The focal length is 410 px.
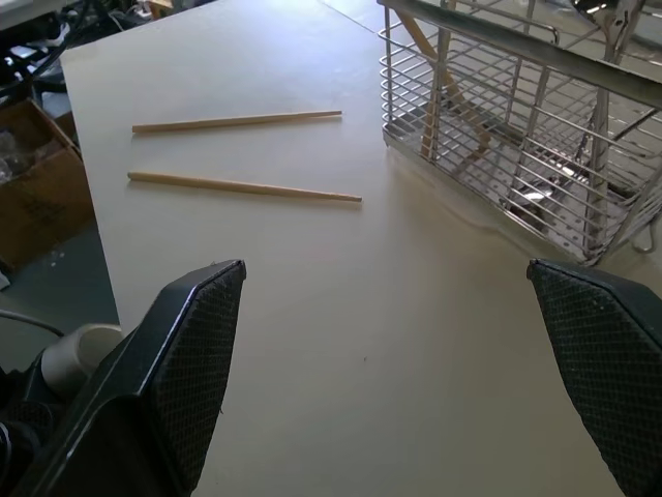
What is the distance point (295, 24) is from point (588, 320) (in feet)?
2.07

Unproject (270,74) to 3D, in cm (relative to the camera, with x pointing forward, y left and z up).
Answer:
(50.6, 6.9, 21.6)

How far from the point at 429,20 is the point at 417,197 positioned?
0.463 feet

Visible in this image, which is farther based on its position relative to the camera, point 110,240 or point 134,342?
point 110,240

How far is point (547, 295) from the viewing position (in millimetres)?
94

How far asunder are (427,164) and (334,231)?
10.2cm

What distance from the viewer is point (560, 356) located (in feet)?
0.29

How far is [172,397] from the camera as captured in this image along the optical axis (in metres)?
0.06

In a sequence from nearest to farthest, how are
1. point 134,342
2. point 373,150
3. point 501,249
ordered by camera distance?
point 134,342 < point 501,249 < point 373,150

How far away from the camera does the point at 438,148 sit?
1.123 ft

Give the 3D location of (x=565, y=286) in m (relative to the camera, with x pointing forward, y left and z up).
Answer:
(0.086, -0.051, -0.008)

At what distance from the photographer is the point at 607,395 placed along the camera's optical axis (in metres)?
0.07

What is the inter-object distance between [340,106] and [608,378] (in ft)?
1.35

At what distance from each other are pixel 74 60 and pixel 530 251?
2.205 ft

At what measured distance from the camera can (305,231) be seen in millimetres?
328

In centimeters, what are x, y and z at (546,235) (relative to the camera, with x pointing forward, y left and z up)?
(28.3, -15.4, 0.9)

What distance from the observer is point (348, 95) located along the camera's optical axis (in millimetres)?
452

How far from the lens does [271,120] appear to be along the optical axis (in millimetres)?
436

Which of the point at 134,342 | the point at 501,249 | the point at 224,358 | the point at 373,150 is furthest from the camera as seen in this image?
the point at 373,150

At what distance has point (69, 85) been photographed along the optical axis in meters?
0.55

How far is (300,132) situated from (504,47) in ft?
0.82

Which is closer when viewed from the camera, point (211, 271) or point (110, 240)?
point (211, 271)

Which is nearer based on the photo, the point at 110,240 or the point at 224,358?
the point at 224,358
